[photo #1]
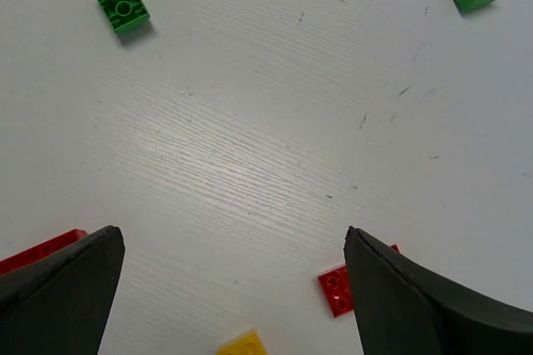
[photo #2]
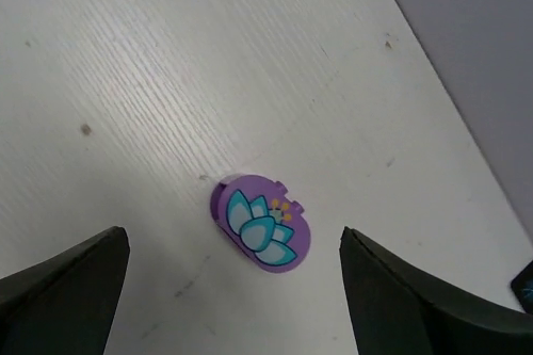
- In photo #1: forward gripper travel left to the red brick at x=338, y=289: 5.8cm
